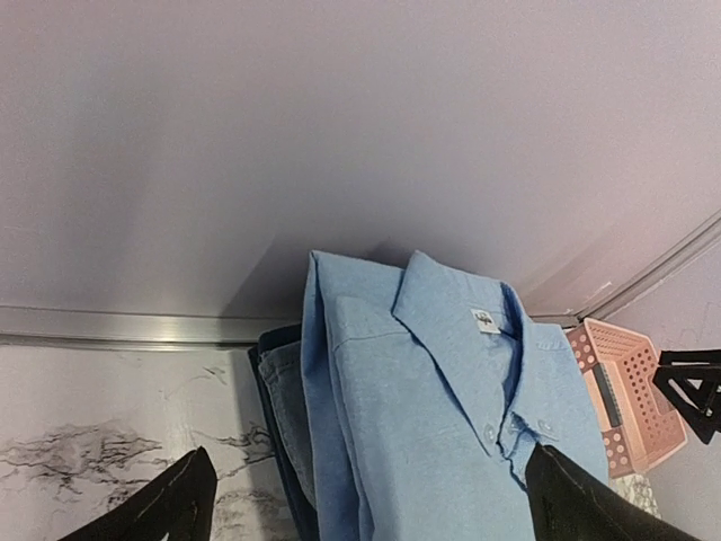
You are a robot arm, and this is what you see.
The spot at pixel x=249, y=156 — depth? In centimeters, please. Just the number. 16.3
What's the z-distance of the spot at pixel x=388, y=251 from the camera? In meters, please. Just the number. 0.263
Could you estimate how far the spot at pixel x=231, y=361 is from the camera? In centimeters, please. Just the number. 26.1
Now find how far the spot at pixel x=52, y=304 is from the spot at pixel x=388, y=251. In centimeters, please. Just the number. 24.0
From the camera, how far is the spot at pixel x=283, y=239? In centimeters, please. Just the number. 21.9
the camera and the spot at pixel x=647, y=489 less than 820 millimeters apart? yes
